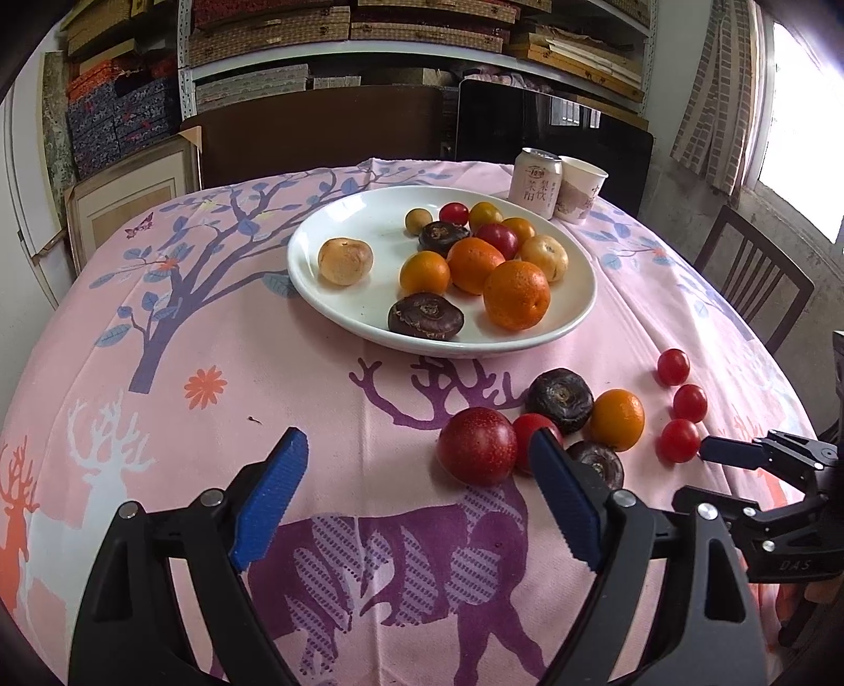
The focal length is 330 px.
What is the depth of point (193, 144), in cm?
69.4
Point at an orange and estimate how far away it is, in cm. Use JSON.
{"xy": [517, 294], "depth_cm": 19.1}
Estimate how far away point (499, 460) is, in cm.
12.9
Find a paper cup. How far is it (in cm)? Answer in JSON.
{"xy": [581, 184], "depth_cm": 34.7}
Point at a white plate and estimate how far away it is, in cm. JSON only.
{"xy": [370, 215], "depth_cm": 31.6}
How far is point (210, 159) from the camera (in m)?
0.78
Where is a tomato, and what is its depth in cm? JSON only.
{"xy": [672, 368], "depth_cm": 19.5}
